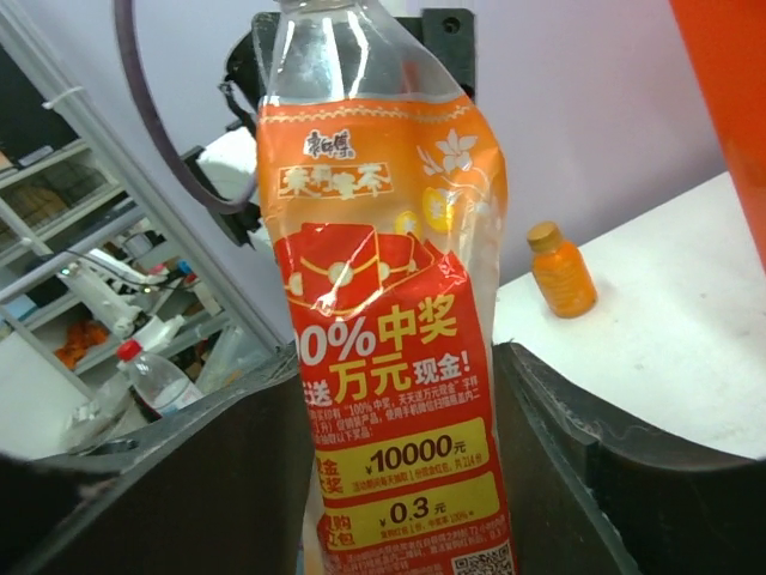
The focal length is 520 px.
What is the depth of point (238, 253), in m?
0.782
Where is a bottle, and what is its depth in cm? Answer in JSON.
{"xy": [564, 280], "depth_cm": 63.8}
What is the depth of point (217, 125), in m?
0.694
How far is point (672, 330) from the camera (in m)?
0.563
